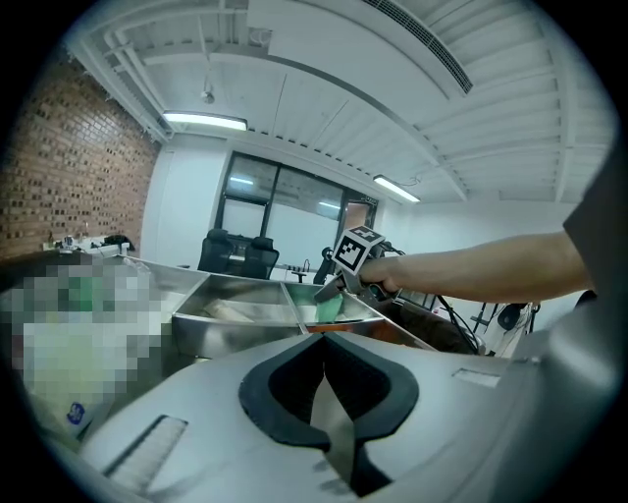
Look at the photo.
Operator: Distance of point [422, 330] relative to point [366, 157]?
1: 40.4 feet 2: 9.1 feet 3: 19.1 feet
Robot: 2
Operator: Does point [363, 196] lie farther from the camera than point [305, 139]?
1: Yes 2: No
Robot: 1
Operator: Need to know the nearer one: point [368, 131] or point [408, 169].
1: point [368, 131] 2: point [408, 169]
Robot: 1
Operator: How far is point [305, 139] to point [248, 275]?
1: 16.6 feet 2: 7.9 feet 3: 3.7 feet
Robot: 2
